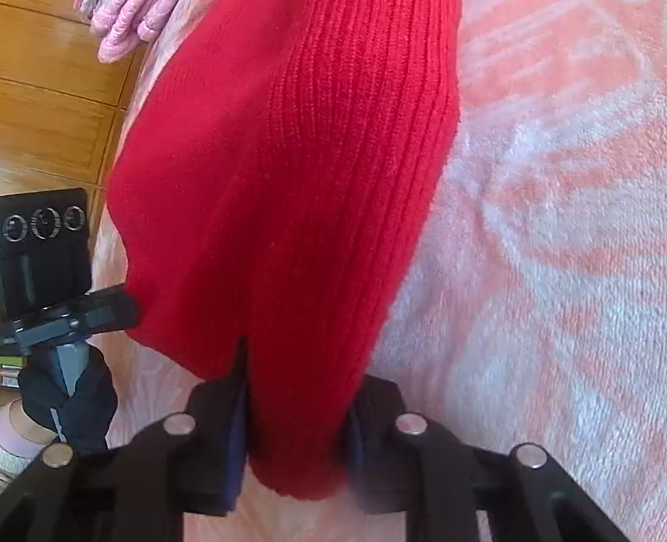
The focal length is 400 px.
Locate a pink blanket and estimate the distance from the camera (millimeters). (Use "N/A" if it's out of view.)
x=620, y=216, 83 millimeters
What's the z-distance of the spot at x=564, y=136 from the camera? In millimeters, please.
95
